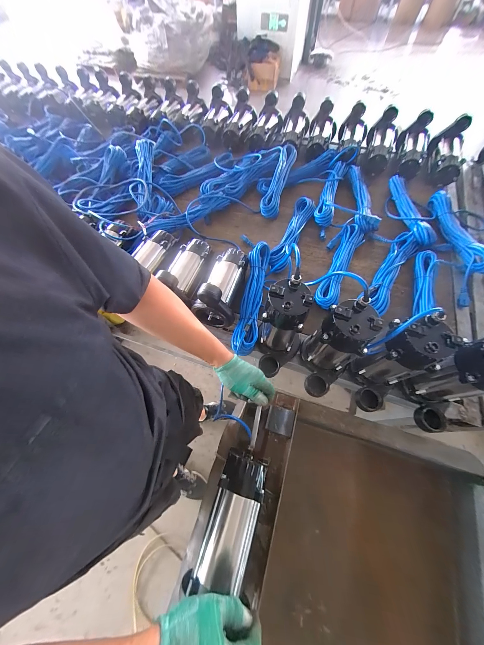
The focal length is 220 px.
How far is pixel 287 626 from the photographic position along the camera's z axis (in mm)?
534

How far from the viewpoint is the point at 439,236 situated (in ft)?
2.44

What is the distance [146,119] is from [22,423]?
1.40 meters

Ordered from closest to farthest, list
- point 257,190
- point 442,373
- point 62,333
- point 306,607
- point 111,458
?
point 62,333
point 111,458
point 442,373
point 306,607
point 257,190

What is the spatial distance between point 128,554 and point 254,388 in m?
1.26

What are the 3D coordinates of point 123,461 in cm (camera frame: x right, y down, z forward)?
(-14.4, 16.9, 27.0)

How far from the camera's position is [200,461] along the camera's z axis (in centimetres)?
117.7

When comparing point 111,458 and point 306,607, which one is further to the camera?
point 306,607

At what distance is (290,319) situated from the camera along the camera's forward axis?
432 mm

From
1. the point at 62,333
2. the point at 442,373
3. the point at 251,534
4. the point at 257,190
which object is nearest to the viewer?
the point at 62,333

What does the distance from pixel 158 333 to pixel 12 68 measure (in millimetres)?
1991

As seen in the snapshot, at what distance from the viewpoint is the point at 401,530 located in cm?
54.9

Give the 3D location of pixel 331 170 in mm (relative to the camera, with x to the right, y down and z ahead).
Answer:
(367, -618, 906)

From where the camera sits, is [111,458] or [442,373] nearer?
[111,458]

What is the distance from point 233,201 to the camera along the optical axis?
0.85 meters

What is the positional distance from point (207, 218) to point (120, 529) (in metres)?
0.87

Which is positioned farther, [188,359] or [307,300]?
[188,359]

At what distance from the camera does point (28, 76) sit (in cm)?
122.7

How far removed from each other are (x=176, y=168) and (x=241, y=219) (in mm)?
400

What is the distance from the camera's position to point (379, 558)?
53.4cm

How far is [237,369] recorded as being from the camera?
1.505 feet

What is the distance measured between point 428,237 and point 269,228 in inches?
21.31

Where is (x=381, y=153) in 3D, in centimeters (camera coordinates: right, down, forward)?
(54.3, -65.4, 86.2)
